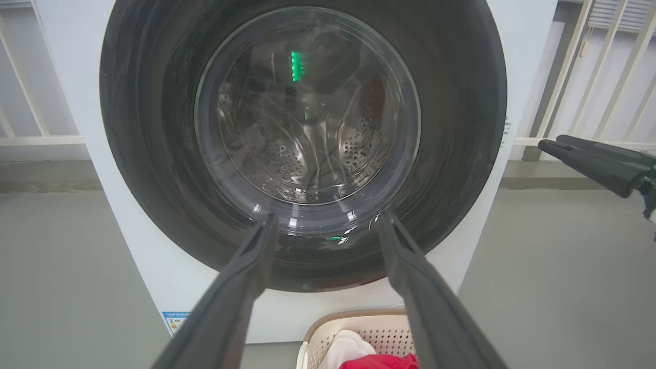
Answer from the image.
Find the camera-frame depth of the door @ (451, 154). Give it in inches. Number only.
12.7
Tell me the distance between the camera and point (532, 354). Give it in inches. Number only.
20.6
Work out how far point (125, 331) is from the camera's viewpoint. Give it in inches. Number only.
21.8
